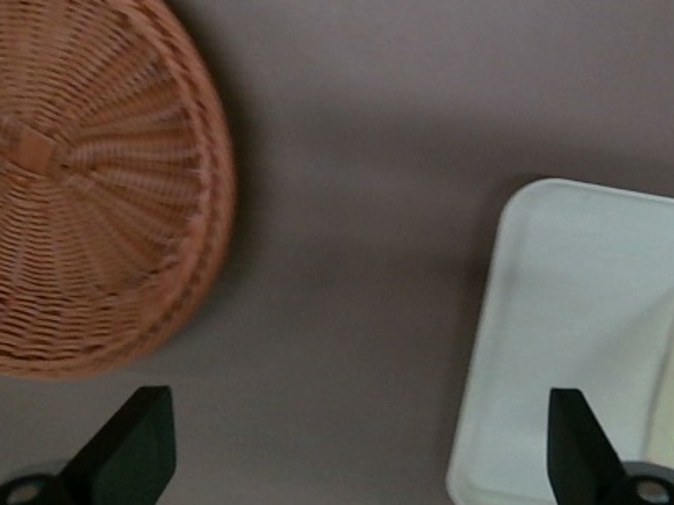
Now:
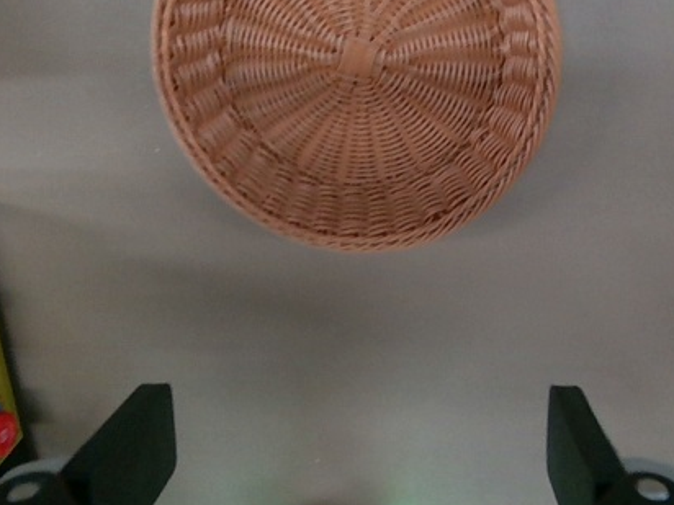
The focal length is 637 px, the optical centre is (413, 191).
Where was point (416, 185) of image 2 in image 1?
[96, 305]
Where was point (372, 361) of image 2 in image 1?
hidden
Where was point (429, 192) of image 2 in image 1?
[105, 317]
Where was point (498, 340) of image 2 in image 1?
[188, 501]
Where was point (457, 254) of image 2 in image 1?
hidden
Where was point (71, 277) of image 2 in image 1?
out of view
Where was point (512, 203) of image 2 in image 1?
[213, 347]
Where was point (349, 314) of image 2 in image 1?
[20, 435]
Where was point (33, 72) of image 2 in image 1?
out of view
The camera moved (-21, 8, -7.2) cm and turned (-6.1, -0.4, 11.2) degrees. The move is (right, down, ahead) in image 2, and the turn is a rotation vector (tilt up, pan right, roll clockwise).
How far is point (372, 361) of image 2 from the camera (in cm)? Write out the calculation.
Match in image 1: hidden, so can't triangulate
Depth by eye ~ 61.3 cm
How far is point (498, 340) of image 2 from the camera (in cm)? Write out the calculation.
Match in image 1: (188, 501)
Lens distortion: small
Without the rotation = (188, 501) rotated by (6.1, 0.4, -11.2) degrees = (258, 456)
Shift in x = 258 - 498 = -240 px
Pixels from centre = 258 - 413 = -155 px
Depth = (focal length * move right - pixels from centre * move ahead) / shift = (637 * (-21) - (-155) * (-7.2)) / (-240) = (-13377 - 1116) / (-240) = -14493 / (-240) = 60.4 cm
